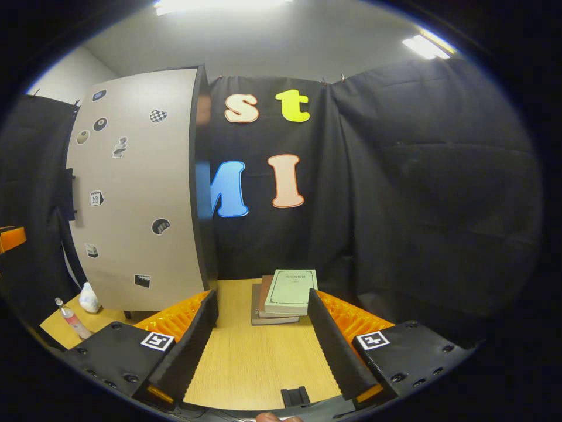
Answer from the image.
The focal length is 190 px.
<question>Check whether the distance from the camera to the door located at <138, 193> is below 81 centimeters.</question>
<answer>Yes.</answer>
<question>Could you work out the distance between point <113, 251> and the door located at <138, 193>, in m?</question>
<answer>0.174 meters.</answer>
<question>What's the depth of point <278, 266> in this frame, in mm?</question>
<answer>1002 millimeters.</answer>
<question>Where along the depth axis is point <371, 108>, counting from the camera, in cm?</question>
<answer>80.6 centimeters.</answer>
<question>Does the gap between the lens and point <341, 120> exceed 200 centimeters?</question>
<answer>No.</answer>
